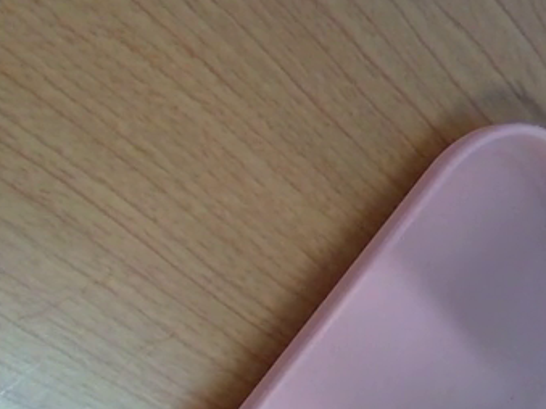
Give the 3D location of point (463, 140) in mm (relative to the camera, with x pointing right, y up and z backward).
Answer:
(56, 18, -191)

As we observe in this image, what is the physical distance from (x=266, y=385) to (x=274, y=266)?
1.44 inches

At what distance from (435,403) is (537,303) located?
0.053 meters

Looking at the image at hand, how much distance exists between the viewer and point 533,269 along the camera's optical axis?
0.229 meters

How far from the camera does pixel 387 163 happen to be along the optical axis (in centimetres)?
19.4

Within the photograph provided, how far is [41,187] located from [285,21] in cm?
7.5

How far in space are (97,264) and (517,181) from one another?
0.139m

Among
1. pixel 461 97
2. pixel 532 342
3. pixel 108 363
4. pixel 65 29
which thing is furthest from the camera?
pixel 532 342

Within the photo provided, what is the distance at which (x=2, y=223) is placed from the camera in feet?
0.495

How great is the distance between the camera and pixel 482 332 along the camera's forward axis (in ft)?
0.746

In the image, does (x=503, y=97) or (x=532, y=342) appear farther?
(x=532, y=342)

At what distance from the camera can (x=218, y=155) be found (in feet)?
0.559

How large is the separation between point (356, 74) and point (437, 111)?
0.031m

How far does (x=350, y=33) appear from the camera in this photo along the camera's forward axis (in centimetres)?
17.8

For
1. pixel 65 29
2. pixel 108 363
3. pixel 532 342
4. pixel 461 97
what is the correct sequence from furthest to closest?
pixel 532 342, pixel 461 97, pixel 108 363, pixel 65 29

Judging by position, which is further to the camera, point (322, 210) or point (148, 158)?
point (322, 210)

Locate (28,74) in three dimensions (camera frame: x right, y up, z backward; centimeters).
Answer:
(-5.6, 3.0, -14.6)

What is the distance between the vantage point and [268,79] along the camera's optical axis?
172mm

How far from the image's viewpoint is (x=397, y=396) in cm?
21.8

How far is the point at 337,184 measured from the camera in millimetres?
188

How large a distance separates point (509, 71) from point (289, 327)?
0.105 meters

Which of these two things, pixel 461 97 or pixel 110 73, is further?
pixel 461 97

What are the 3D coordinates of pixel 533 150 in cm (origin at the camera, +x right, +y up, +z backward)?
(8.2, 1.6, -20.4)
